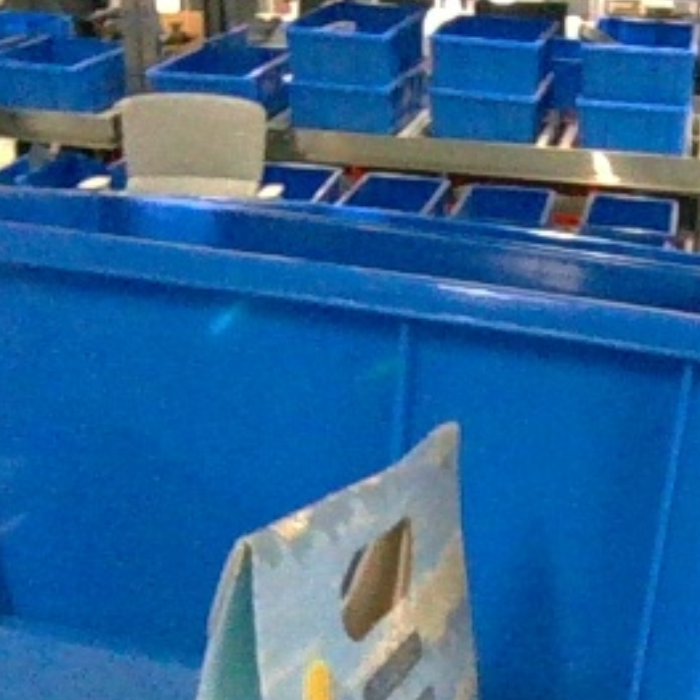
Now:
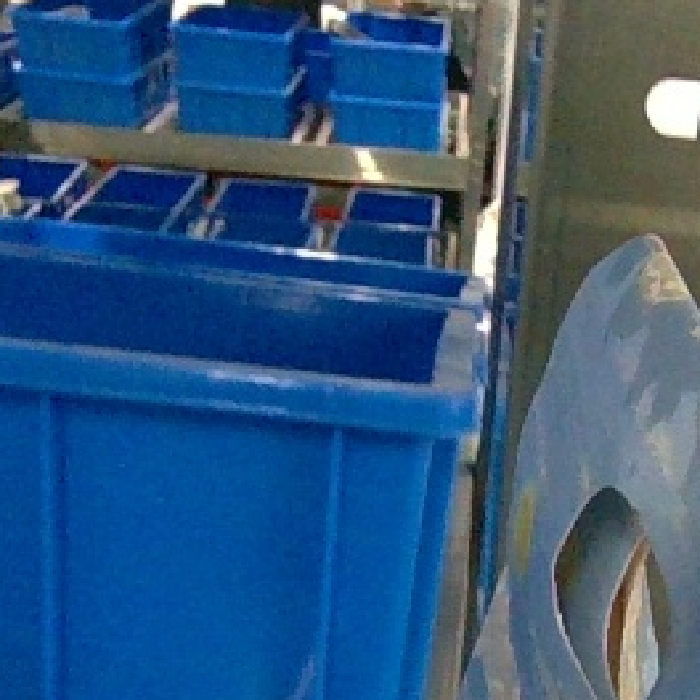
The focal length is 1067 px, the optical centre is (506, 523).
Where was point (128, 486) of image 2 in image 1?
[474, 414]
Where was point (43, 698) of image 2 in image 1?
hidden
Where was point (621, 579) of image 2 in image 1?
moved
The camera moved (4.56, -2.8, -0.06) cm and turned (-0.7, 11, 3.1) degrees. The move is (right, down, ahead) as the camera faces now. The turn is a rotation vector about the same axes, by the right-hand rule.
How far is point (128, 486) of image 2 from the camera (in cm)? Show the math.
In image 1: (474, 414)
Lens distortion: small
Without the rotation = (474, 414) rotated by (0.7, -11, -3.1) degrees = (259, 405)
Parallax in x = 259 − 128 = 131 px
Pixels from centre = 259 − 506 = -247 px
Depth = (focal length × move right − pixels from centre × move ahead) ÷ parallax = (1067 × 4.56 − (-247) × (-0.06)) ÷ 131 = (4865.52 − 14.82) ÷ 131 = 4850.7 ÷ 131 = 37.0 cm
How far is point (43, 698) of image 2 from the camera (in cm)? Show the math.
In image 1: hidden, so can't triangulate
Depth by eye ≈ 38.8 cm
